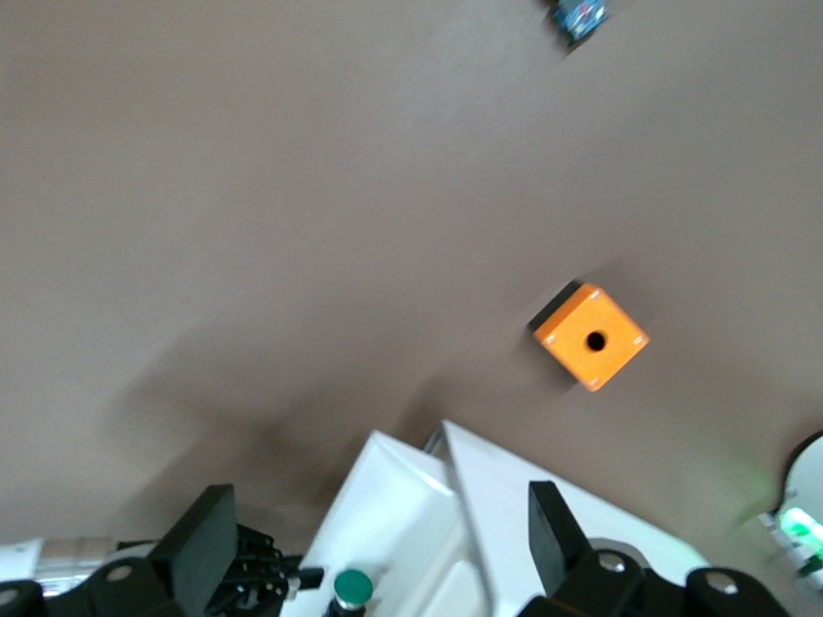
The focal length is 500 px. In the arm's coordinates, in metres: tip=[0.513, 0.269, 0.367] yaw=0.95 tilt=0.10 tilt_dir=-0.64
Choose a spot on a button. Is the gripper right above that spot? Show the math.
Button: pixel (354, 589)
Spot straight below the gripper: (400, 291)
Offset right in the image ≈ -0.052 m
Offset up in the image ≈ -0.287 m
Image right, in the arm's axes = (cos(yaw), sin(yaw)) = (cos(0.95), sin(0.95)) = (0.582, 0.813)
Image up, in the arm's axes = (-sin(yaw), cos(yaw)) = (-0.813, 0.582)
Move = offset right × image right + offset up × image up = -0.052 × (0.582, 0.813) + (-0.287) × (-0.813, 0.582) = (0.203, -0.209) m
Goal = tip + move = (0.513, 0.269) + (0.203, -0.209) = (0.716, 0.060) m
Distance to move = √(0.203² + (-0.209)²) = 0.291 m
Lined up (within 0.02 m)? 0.291 ≥ 0.02, so no
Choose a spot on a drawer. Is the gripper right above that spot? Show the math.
Drawer: pixel (392, 496)
Spot straight below the gripper: (400, 291)
Offset right in the image ≈ -0.011 m
Offset up in the image ≈ -0.191 m
Image right, in the arm's axes = (cos(yaw), sin(yaw)) = (cos(0.95), sin(0.95)) = (0.582, 0.813)
Image up, in the arm's axes = (-sin(yaw), cos(yaw)) = (-0.813, 0.582)
Move = offset right × image right + offset up × image up = -0.011 × (0.582, 0.813) + (-0.191) × (-0.813, 0.582) = (0.149, -0.120) m
Goal = tip + move = (0.513, 0.269) + (0.149, -0.120) = (0.662, 0.149) m
Distance to move = √(0.149² + (-0.120)²) = 0.191 m
Lined up (within 0.02 m)? 0.191 ≥ 0.02, so no
